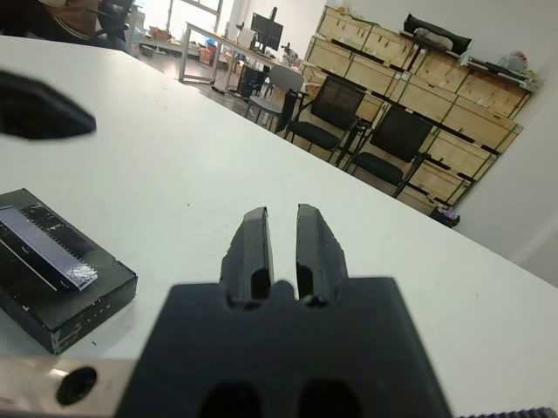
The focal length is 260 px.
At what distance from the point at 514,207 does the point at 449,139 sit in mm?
876

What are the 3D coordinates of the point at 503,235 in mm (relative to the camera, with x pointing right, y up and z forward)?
(2071, -118, 2469)

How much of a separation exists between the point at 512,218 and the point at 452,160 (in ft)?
2.519

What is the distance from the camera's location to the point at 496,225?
2495 mm

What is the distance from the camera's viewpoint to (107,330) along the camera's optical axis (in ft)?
0.537

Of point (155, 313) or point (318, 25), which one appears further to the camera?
point (318, 25)

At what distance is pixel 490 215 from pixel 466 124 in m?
0.922

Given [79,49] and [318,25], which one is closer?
[79,49]

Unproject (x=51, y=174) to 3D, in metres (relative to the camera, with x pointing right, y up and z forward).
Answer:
(-0.237, 0.049, 0.255)

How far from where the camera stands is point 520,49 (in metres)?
2.391

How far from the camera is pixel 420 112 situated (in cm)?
259.6

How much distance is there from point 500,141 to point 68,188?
3.193 meters

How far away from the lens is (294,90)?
2.644 metres

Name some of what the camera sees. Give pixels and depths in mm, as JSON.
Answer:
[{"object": "lid", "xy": [49, 246], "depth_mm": 167}]

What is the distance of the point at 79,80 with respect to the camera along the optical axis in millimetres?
467

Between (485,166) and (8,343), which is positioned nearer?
(8,343)

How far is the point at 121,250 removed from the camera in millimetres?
216

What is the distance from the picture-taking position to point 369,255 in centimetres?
35.6
